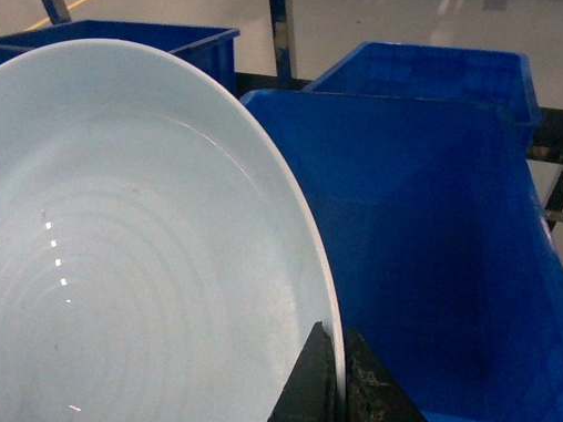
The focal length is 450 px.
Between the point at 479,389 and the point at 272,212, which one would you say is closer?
the point at 272,212

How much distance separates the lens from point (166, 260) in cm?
12.3

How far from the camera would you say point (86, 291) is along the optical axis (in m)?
0.13

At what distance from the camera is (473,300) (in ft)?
1.62

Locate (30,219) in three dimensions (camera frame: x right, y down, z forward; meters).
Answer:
(-0.081, 0.003, 0.145)

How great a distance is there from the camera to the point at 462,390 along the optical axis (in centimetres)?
41.7

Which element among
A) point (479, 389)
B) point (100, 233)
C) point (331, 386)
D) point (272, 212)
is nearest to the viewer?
point (331, 386)

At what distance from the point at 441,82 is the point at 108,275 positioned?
96.4cm

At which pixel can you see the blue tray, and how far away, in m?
(418, 260), 0.554 m

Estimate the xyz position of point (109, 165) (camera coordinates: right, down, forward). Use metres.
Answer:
(-0.052, -0.014, 0.136)

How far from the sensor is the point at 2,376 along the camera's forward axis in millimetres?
137

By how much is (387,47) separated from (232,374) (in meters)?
0.97

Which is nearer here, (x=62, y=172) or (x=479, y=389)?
(x=62, y=172)

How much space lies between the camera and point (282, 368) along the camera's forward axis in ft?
0.33

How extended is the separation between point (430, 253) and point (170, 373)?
0.50 metres

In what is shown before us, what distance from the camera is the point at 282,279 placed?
10.4 centimetres

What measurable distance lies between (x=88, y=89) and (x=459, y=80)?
953 mm

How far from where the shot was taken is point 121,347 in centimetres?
12.2
